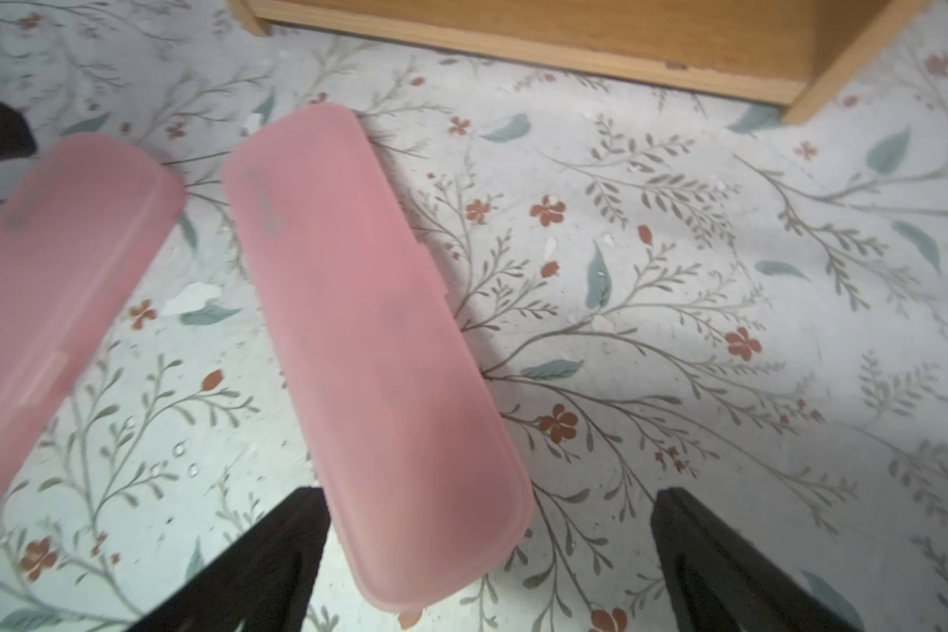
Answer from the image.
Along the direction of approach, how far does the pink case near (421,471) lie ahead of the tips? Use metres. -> 0.043 metres.
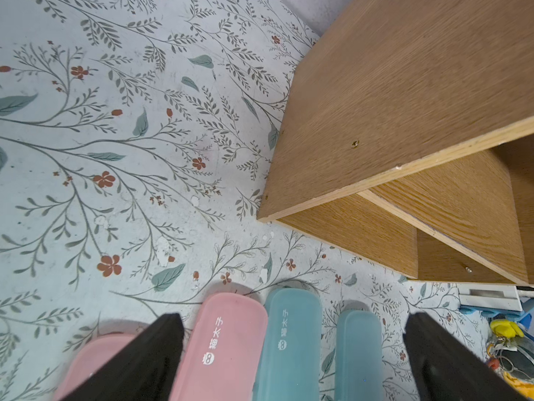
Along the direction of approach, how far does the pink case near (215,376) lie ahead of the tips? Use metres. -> 0.069 metres.
